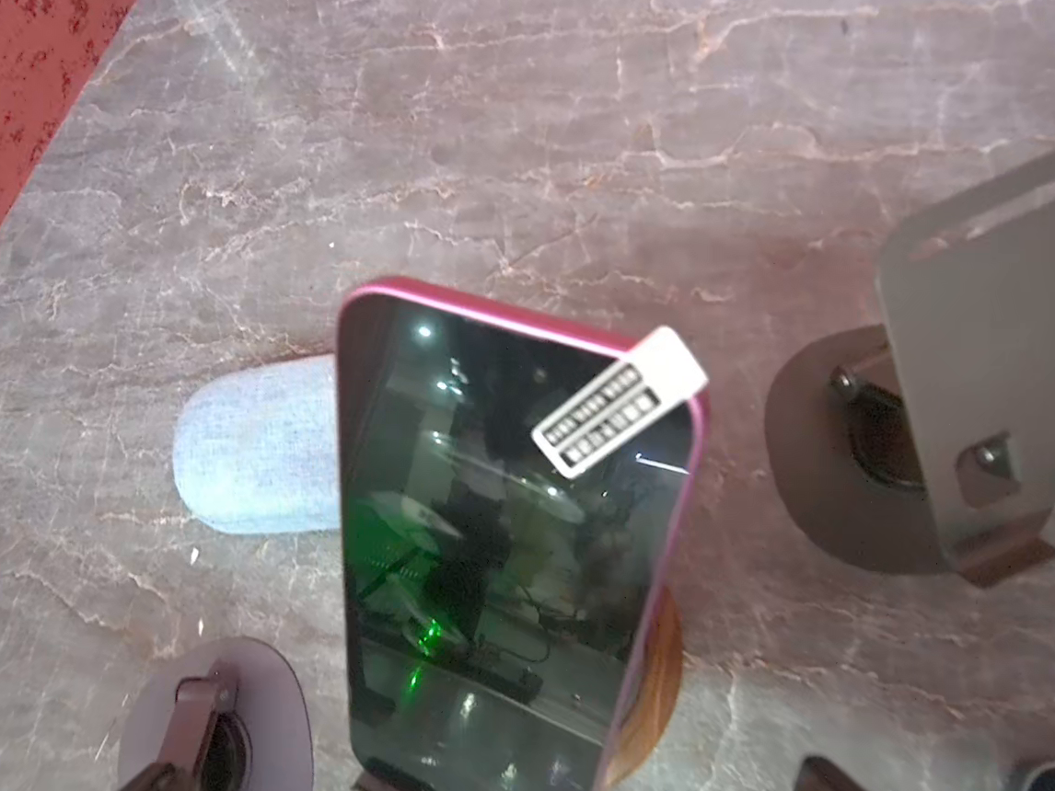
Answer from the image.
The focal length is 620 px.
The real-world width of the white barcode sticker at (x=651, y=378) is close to 11 millimeters.
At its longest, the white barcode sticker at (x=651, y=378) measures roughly 30 millimeters.
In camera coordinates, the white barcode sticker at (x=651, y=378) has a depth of 97 millimeters.
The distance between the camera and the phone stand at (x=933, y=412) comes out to 147 millimeters.
